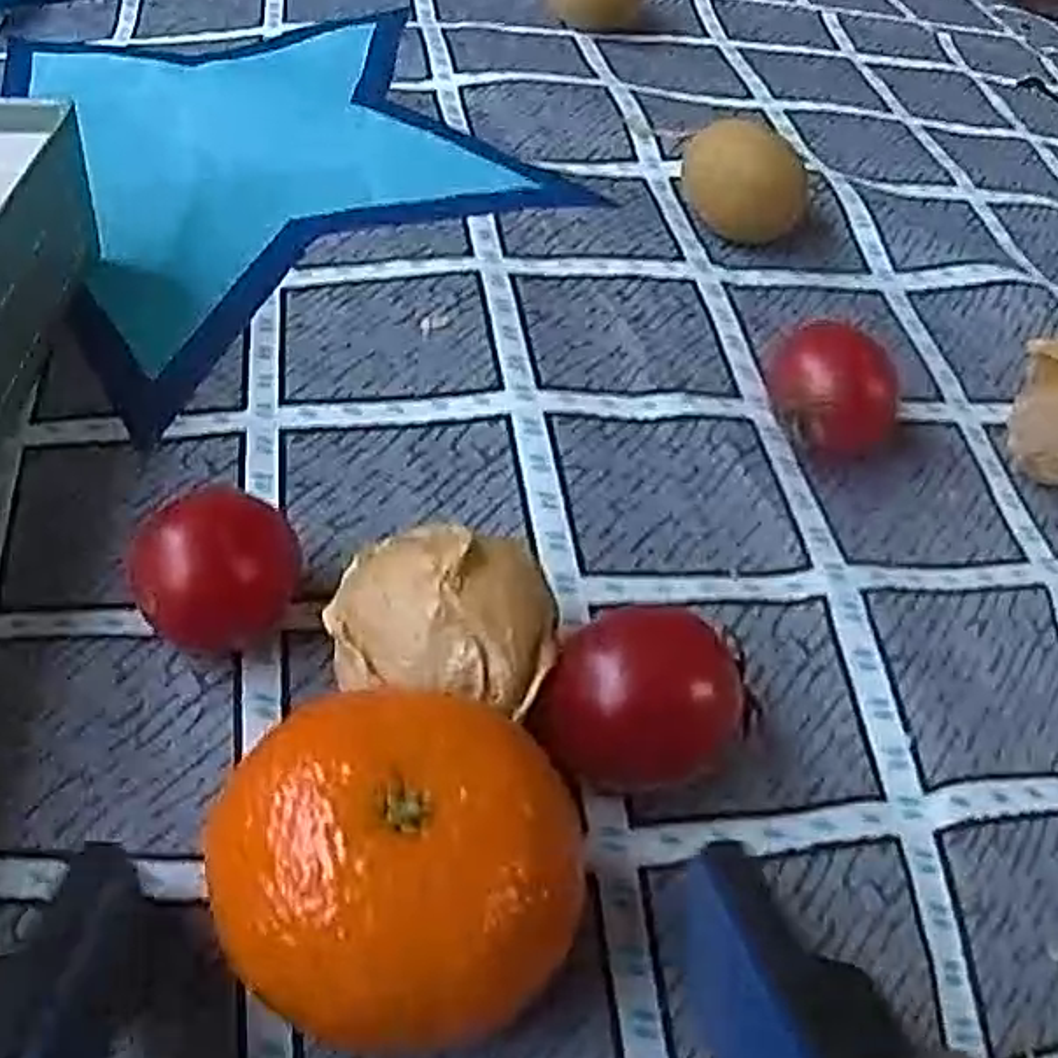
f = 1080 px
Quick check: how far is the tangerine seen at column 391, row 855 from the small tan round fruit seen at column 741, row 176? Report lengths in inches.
Roughly 6.3 inches

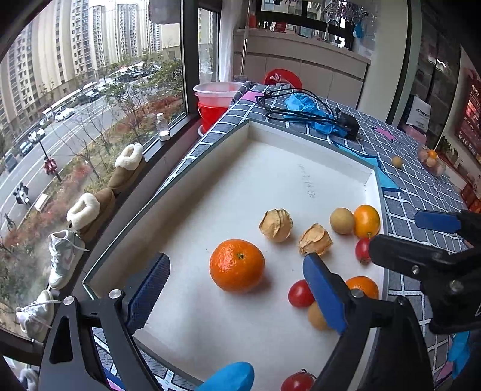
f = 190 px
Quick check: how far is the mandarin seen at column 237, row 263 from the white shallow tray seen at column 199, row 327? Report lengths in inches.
Roughly 2.3 inches

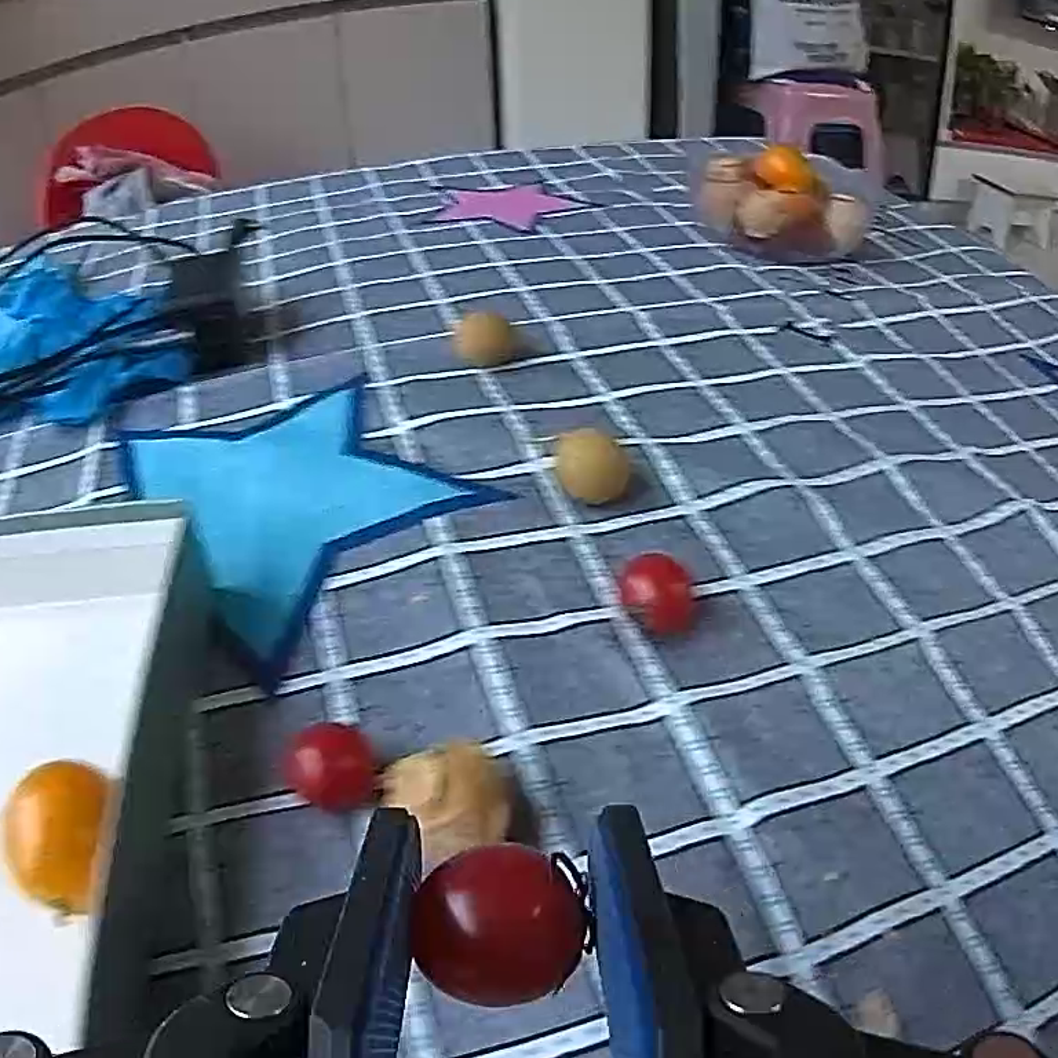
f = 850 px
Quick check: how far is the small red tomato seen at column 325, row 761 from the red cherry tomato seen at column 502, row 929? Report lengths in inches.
Roughly 4.0 inches

